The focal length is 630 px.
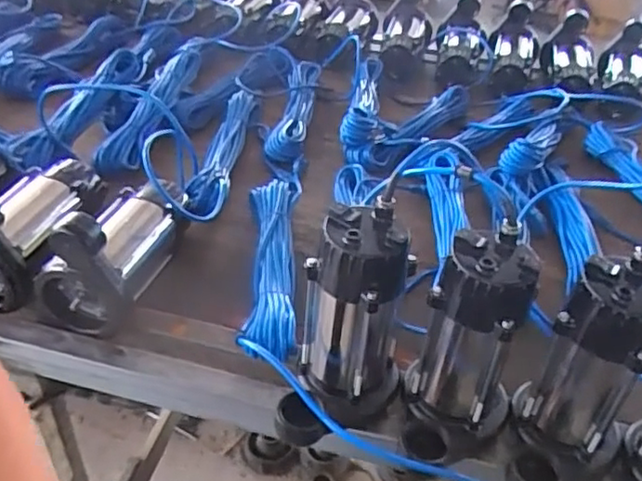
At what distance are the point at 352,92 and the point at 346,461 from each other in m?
0.83

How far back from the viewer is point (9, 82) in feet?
3.97

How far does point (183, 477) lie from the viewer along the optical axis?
1.42m

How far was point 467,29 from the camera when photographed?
1.37 metres

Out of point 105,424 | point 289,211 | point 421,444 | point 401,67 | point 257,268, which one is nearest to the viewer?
point 421,444

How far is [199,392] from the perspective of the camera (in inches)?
28.70

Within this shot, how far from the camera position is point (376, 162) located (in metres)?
1.09

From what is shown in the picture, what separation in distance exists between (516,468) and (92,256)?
502 millimetres

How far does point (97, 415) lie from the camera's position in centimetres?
155.3

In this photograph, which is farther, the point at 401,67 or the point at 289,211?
the point at 401,67

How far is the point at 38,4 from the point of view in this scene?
1430mm

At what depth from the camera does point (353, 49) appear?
48.25 inches

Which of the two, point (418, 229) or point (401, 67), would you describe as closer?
point (418, 229)

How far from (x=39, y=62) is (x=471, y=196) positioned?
33.00 inches

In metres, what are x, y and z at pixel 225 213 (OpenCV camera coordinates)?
(-0.149, -0.043, 0.989)

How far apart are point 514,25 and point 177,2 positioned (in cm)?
75.9

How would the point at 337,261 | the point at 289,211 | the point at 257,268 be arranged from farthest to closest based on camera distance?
the point at 289,211 → the point at 257,268 → the point at 337,261

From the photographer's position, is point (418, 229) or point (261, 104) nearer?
point (418, 229)

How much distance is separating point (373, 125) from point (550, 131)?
34.2 centimetres

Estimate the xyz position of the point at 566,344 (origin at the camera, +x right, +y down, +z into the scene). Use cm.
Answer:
(23.9, 10.2, 60.9)

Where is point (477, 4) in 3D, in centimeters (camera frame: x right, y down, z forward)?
(33.1, -50.1, 132.8)

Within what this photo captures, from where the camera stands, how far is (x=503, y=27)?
1411mm

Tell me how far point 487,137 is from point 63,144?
2.416 ft
